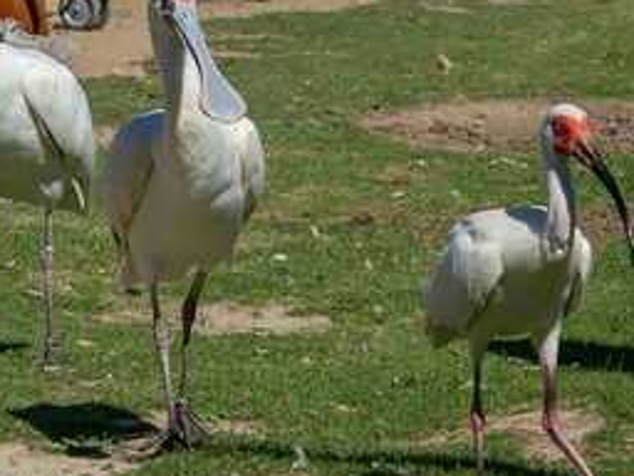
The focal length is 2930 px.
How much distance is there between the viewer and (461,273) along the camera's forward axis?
6713mm

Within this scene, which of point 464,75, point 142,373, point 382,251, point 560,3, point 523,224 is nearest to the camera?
point 523,224

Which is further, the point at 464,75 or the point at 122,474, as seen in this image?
the point at 464,75

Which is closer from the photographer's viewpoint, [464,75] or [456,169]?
[456,169]

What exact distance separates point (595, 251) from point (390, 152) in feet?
6.09

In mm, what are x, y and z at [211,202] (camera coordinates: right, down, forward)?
(-265, -90, 7375)

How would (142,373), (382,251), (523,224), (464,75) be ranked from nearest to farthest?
(523,224)
(142,373)
(382,251)
(464,75)

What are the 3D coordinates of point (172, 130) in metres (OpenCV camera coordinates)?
(-0.36, -0.27, 7.34)

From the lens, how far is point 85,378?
8.19 meters

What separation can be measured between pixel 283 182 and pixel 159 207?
11.7ft

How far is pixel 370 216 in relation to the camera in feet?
34.4

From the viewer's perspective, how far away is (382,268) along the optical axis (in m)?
9.72

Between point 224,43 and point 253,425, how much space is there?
678 centimetres

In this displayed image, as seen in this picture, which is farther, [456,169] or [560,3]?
[560,3]

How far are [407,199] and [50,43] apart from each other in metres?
2.50

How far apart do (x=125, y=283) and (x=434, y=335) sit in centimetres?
131

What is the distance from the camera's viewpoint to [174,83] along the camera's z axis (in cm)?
730

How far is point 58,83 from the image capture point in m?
8.39

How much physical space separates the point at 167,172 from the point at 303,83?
5776 millimetres

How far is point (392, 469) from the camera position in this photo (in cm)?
719

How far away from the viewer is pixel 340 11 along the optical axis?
15.8m

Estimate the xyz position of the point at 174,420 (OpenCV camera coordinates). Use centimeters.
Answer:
(-36, 45, 731)

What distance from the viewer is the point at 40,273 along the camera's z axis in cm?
952
